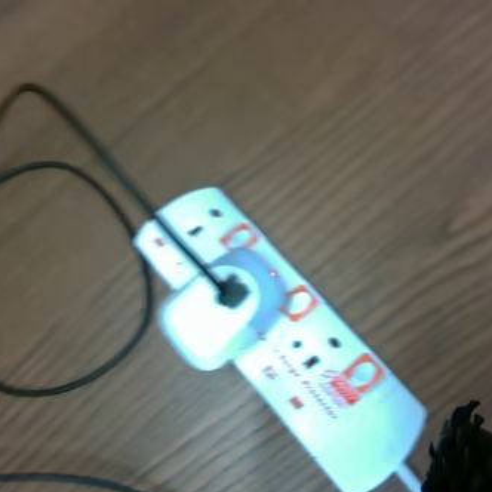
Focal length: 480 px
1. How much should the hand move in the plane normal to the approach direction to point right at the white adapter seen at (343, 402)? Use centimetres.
right by 7.7 cm and down by 11.2 cm
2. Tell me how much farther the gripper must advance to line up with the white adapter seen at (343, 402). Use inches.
5.6 in
